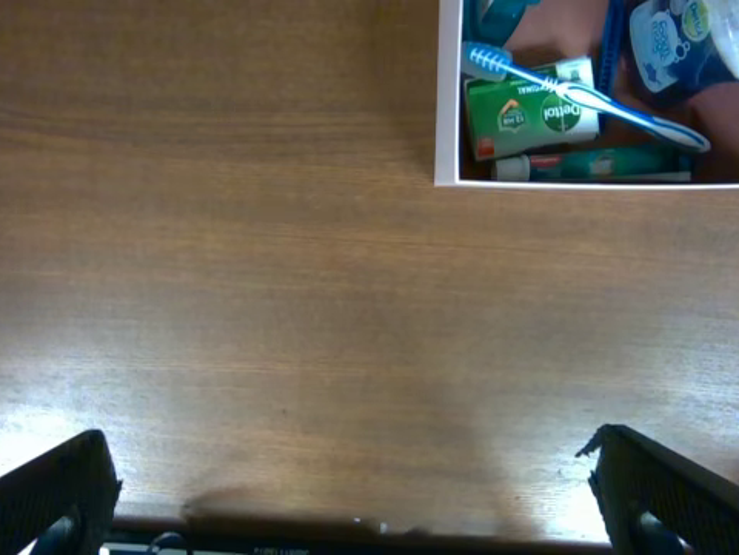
| distance the surface at x=575, y=45 to the surface at x=353, y=361 | 11 inches. |
| the surface at x=575, y=45 camera depth | 14 inches. |
| farther from lens, the surface at x=390, y=498 or the surface at x=476, y=150 | The surface at x=390, y=498. |
